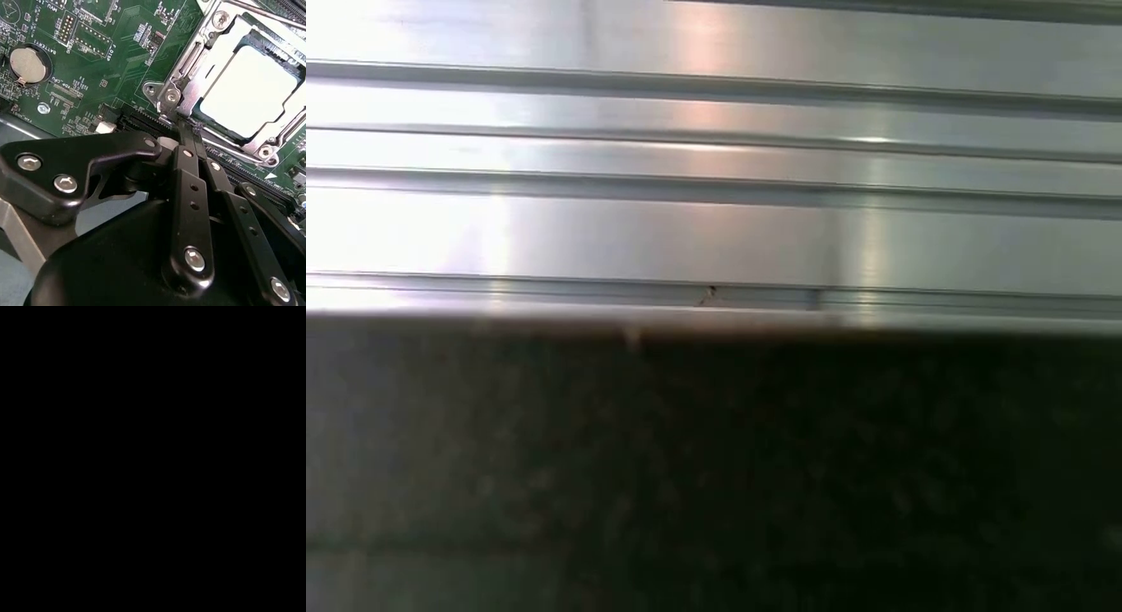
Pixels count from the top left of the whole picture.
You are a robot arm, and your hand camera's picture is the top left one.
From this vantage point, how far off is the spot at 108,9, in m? 0.129 meters
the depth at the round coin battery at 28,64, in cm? 14.3 centimeters
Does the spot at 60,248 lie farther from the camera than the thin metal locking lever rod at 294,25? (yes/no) no
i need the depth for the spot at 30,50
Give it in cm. 13.9 centimeters
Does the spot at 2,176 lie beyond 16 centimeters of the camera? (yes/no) no
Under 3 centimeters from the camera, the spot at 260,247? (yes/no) no
